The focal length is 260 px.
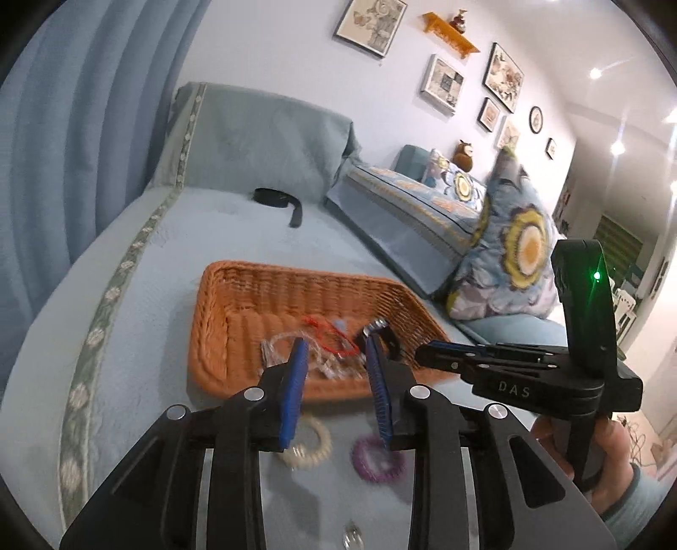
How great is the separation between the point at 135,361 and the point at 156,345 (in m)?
0.035

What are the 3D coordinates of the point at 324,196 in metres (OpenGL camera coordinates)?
(-0.059, 0.364, -1.105)

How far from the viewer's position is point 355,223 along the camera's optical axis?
911mm

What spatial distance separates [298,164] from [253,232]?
0.554 m

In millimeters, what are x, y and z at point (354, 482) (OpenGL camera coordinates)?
(15, -178, -177)

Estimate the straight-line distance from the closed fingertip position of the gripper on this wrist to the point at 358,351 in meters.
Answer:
0.161

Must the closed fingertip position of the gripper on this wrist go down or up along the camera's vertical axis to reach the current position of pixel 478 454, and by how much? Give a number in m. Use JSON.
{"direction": "down", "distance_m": 0.017}

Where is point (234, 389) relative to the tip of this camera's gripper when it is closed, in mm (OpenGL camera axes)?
(-74, -44, -34)

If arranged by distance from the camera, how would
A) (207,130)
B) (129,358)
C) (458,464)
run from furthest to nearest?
(207,130) > (129,358) > (458,464)

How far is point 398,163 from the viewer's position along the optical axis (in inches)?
54.57

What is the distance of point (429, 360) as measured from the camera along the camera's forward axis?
193mm

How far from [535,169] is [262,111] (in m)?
2.578

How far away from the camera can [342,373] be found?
0.831 ft

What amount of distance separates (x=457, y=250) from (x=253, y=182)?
0.800m

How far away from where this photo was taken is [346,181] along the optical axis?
3.423ft

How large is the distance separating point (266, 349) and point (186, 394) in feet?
0.327

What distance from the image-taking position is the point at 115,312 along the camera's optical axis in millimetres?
241

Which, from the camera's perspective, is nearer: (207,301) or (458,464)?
(458,464)

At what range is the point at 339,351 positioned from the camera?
28.2cm

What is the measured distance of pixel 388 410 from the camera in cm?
7.1

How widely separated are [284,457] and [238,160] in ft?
3.321

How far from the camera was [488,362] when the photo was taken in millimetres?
143

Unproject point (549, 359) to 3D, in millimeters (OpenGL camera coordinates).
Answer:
(147, -56, -130)

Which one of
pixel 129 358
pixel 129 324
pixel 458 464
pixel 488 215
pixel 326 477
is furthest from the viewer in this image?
pixel 488 215

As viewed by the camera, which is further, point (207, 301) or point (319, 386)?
point (207, 301)

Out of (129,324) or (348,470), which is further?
(129,324)

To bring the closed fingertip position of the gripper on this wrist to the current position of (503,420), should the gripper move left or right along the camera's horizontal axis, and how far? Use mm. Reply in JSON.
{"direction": "right", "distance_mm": 50}
